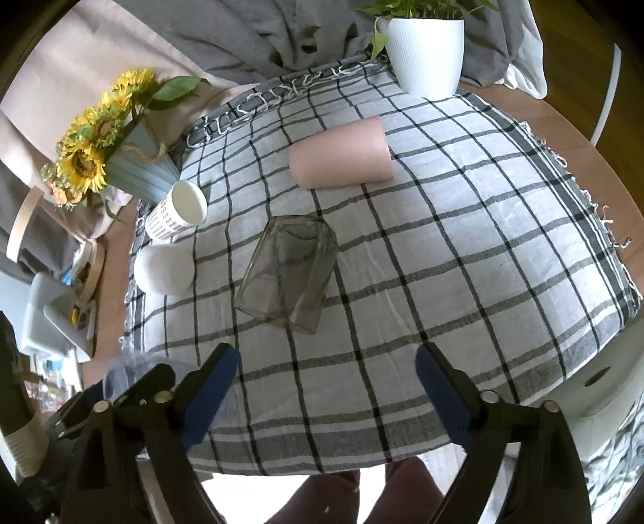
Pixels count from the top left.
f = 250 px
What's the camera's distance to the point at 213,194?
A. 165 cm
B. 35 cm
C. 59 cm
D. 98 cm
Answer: B
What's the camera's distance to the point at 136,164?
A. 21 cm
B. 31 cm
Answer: B
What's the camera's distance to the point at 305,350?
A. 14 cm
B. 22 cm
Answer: B
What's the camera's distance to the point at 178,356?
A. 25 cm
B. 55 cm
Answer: A
